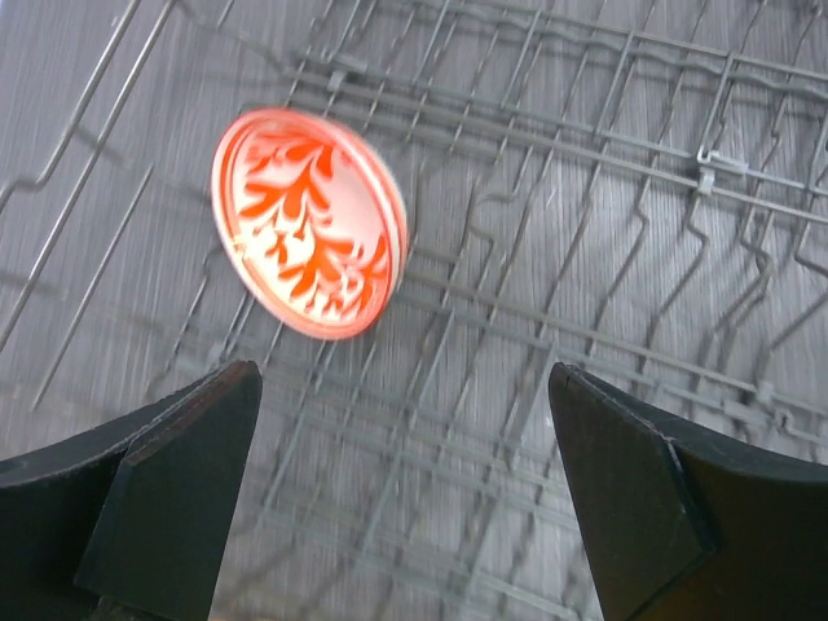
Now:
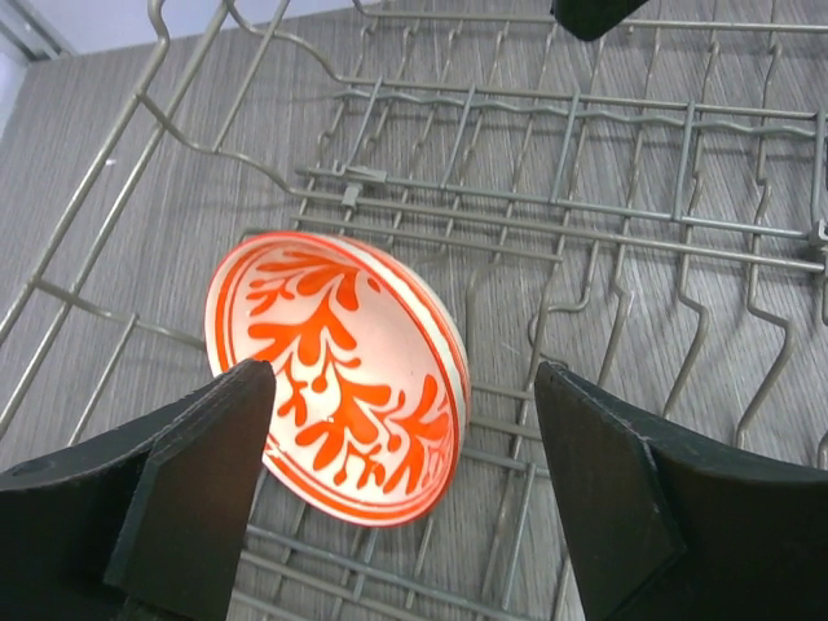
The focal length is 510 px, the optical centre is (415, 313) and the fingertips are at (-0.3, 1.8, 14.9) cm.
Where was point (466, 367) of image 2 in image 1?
[408, 234]
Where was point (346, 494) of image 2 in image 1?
[312, 318]
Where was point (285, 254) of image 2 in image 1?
[277, 127]
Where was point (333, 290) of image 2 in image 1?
[313, 160]
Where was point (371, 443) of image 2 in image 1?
[335, 283]
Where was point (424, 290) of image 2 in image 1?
[385, 171]
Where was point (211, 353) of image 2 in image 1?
[216, 205]
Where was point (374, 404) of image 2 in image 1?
[340, 254]
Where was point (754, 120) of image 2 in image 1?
[682, 53]
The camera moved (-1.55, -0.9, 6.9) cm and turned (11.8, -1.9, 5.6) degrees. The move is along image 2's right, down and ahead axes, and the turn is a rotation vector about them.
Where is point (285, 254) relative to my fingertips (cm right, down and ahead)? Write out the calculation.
Match in image 1: (277, 127)
Lens distortion: small
With the camera's turn undone = (277, 127) rotated by (-11.8, 1.9, -5.6) degrees = (290, 253)
Disparity in x = 290 - 285 = 5 px, too small to triangulate
Estimated depth ≈ 17.9 cm
Right of the camera = (x - centre x) × depth / focal length = (285 - 415) × 17.9 / 510 = -4.6 cm
Down from the camera = (y - centre y) × depth / focal length = (254 - 313) × 17.9 / 510 = -2.1 cm
From the fingertips = (right, down, depth) - fingertips = (-4.6, -2.1, 17.9) - (-0.3, 1.8, 14.9) = (-4.3, -3.9, 3.0) cm
Between the fingers? no
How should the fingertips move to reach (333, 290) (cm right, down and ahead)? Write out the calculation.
Match in image 1: (313, 160)
Lens distortion: small, but there's too little parallax to triangulate reliably
Estimated depth ≈ 21.1 cm
Right of the camera = (x - centre x) × depth / focal length = (333 - 415) × 21.1 / 510 = -3.4 cm
Down from the camera = (y - centre y) × depth / focal length = (290 - 313) × 21.1 / 510 = -1.0 cm
From the fingertips = (right, down, depth) - fingertips = (-3.4, -1.0, 21.1) - (-0.3, 1.8, 14.9) = (-3.1, -2.8, 6.2) cm
Between the fingers? no
